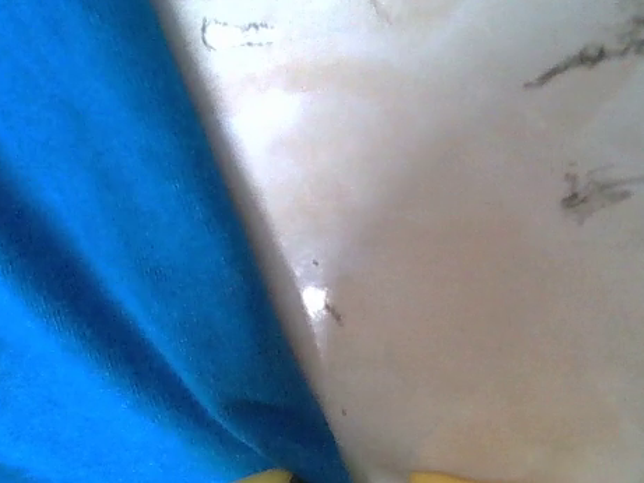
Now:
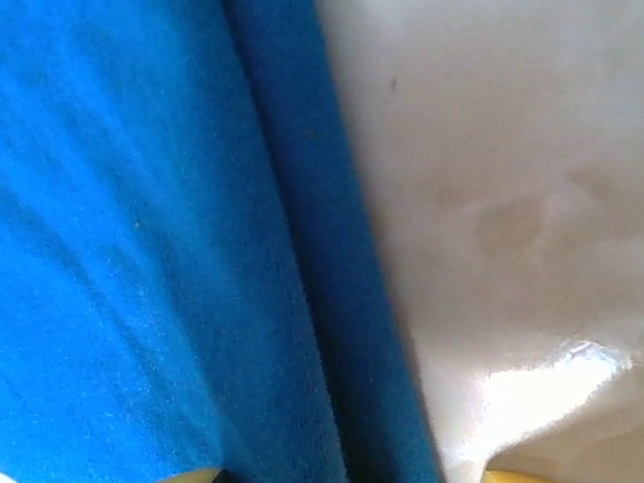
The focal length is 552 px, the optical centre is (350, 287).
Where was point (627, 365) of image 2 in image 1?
moved
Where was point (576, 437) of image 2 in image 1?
moved
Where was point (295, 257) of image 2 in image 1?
moved
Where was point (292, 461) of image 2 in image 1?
moved
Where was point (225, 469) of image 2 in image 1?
on the gripper
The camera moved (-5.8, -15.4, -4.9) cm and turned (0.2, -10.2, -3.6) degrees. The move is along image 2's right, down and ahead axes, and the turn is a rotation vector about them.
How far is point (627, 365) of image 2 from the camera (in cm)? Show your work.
Match in image 1: it moved, so can't triangulate
Estimated depth ~ 6.9 cm
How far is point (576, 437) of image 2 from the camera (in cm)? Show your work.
Match in image 1: it moved, so can't triangulate
Estimated depth ~ 7.8 cm
